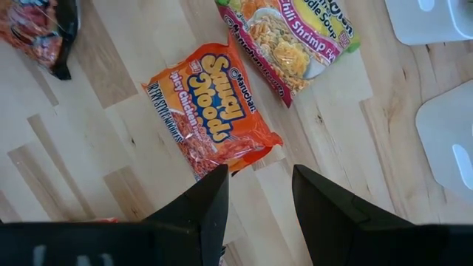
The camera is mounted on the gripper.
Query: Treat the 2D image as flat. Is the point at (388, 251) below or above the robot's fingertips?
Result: below
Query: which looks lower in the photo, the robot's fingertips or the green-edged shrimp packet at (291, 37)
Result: the robot's fingertips
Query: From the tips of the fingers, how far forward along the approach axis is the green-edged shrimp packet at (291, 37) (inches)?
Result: 6 inches
